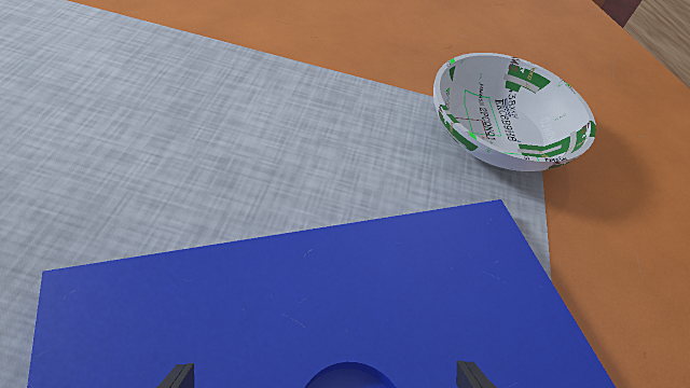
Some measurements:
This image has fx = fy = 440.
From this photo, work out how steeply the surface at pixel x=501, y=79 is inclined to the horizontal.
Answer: 53°
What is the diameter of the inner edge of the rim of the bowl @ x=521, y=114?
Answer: 81 mm
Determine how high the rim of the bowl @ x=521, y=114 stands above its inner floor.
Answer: 21 mm
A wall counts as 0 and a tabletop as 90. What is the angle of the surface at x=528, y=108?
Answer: 51°
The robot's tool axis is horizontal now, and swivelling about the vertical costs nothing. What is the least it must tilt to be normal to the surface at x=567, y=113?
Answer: 30°
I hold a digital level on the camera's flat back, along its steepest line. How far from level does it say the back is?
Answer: 39°
